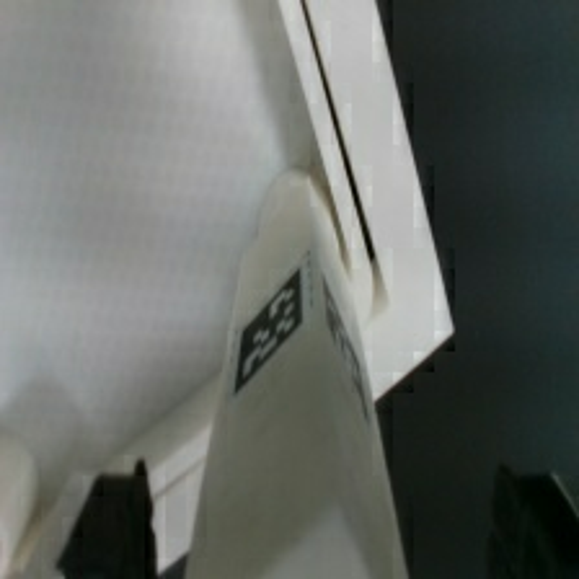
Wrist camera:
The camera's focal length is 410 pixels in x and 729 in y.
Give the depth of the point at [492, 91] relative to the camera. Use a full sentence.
The estimated depth of the point at [492, 91] from the camera is 172 millimeters.

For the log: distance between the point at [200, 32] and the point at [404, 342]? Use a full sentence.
Measured in 3D, the distance from the point at [200, 32] to the point at [404, 342] is 109 millimeters.

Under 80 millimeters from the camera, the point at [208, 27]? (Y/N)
N

